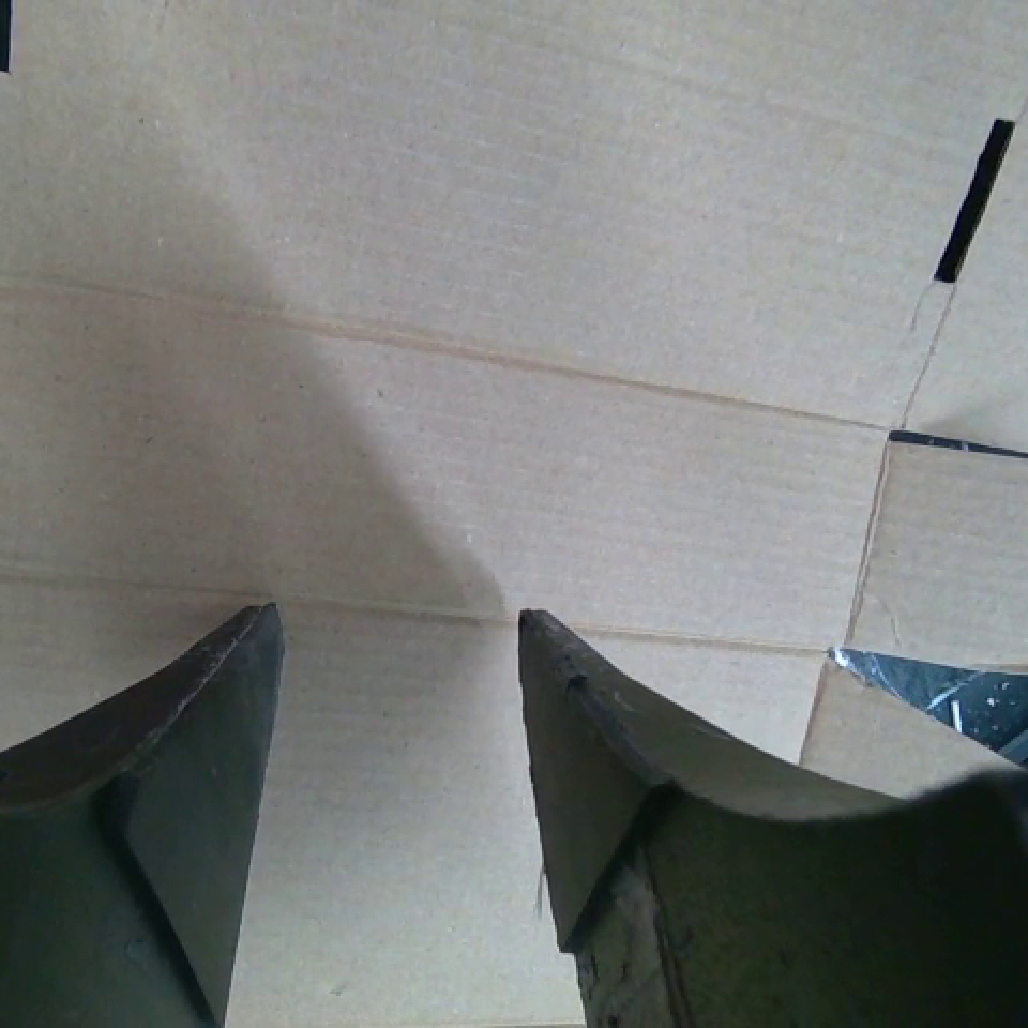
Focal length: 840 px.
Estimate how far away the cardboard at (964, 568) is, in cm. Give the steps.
Physical size ≈ 4.6 cm
Edge pixels: (944, 663), (989, 455)
Size in the image = √((989 - 944)² + (663 - 455)²) = 213 px
Distance from the camera = focal length · physical size / size in the image = 840 · 4.6 / 213 = 18.1 cm
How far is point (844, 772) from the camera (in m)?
0.177
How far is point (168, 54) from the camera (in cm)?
13.4
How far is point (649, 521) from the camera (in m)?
0.165
